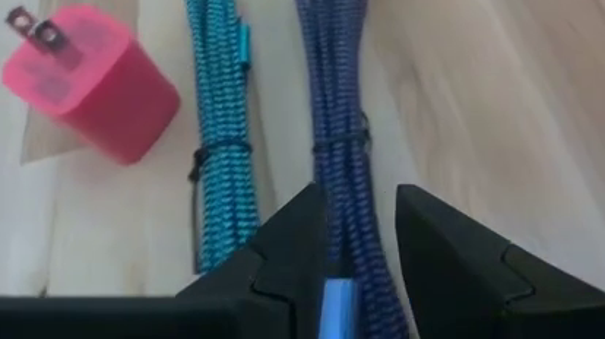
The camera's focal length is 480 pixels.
**How wide is the pink charger plug, for grasping purposes, in cm? Just the number.**
3.4

**What's the depth to the pink charger plug, in cm? Just the number.**
13.1

**Sanity check: how long is the pink charger plug really, in cm? Just the number.**
5.6

